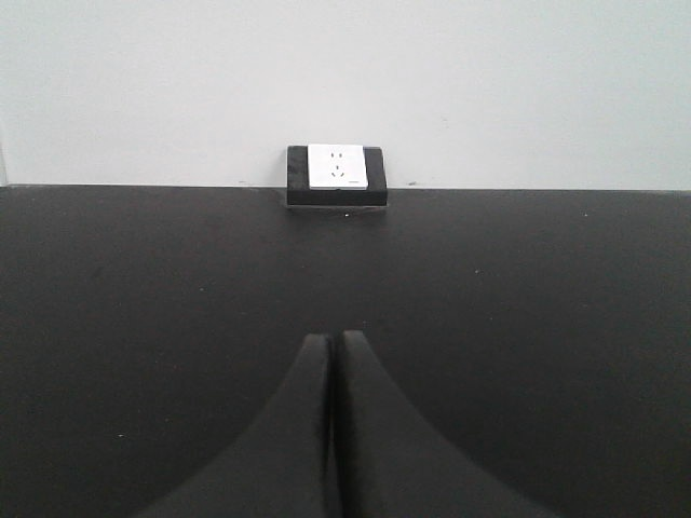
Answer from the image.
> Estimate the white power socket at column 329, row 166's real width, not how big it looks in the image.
Around 8.5 cm.
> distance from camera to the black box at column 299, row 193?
Around 76.1 cm.
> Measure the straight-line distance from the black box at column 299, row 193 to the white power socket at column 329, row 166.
Around 6.4 cm.
